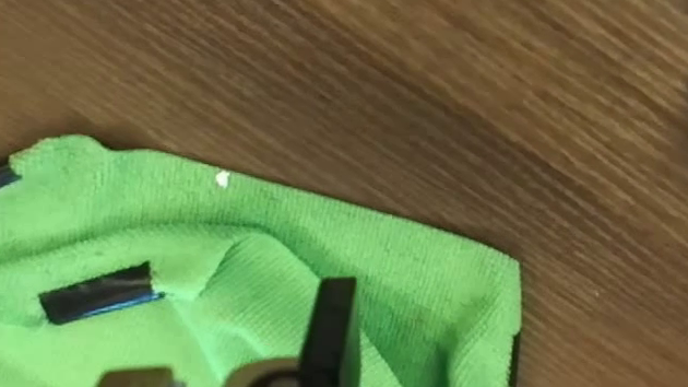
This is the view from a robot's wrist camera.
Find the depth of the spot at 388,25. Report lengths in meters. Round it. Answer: 0.27 meters.
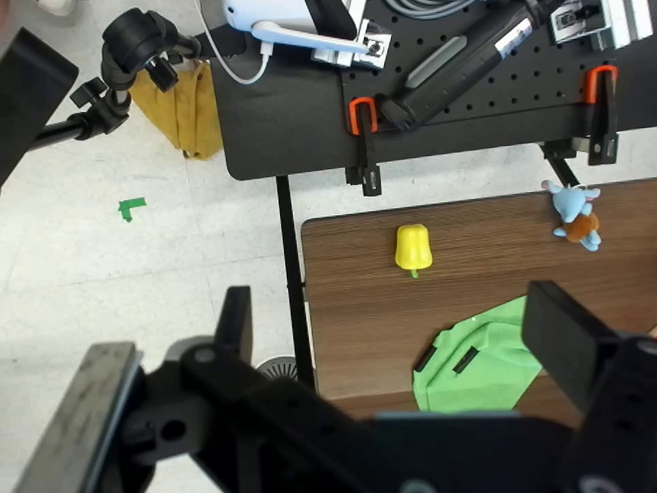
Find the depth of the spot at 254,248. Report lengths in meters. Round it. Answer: 1.35 meters.
